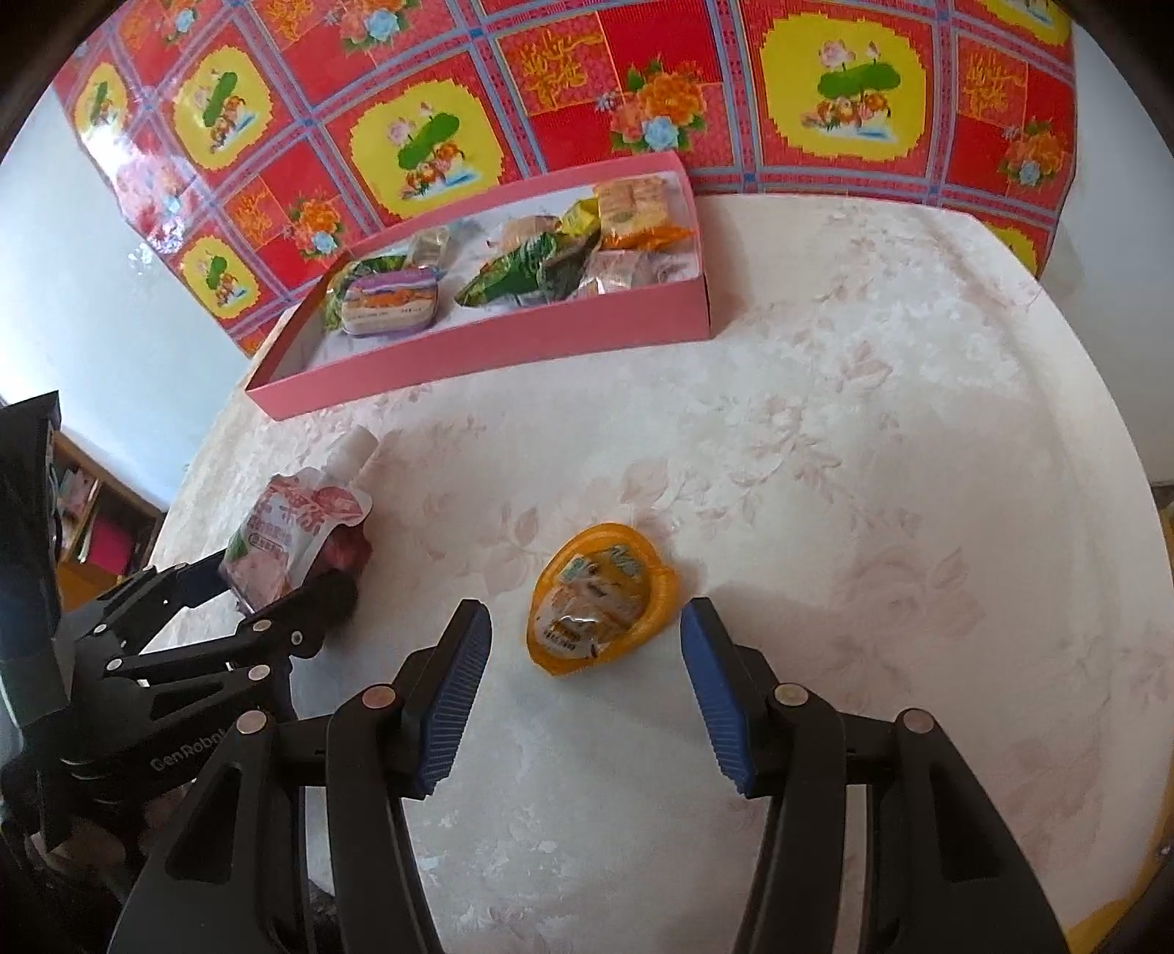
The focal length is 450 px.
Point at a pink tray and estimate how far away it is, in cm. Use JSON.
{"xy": [670, 312], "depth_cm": 16.9}
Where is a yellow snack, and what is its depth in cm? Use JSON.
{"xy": [605, 594], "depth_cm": 12.2}
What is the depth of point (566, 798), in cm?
11.2
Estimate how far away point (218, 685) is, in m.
0.086
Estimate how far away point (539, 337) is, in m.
0.187
